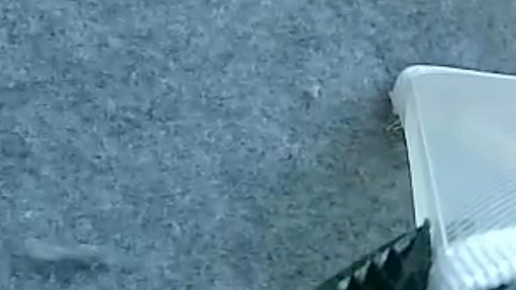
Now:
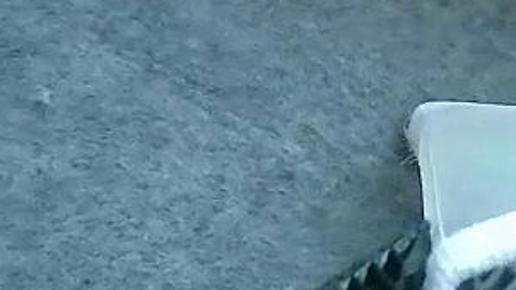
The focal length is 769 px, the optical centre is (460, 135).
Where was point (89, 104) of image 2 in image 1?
[349, 104]
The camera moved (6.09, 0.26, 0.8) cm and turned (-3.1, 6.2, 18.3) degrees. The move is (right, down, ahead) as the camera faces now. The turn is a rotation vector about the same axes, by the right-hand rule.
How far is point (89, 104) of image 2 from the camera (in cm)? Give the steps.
In image 1: (349, 104)
Lens distortion: small
With the camera's turn undone = (349, 104) rotated by (3.1, -6.2, -18.3) degrees = (252, 113)
Parallax in x = 252 − 89 = 163 px
Pixels from centre = 252 − 460 = -208 px
Depth = (focal length × move right − pixels from centre × move ahead) / parallax = (769 × 6.09 − (-208) × 0.8) / 163 = (4683.21 − (-166.4)) / 163 = 4849.61 / 163 = 29.8 cm
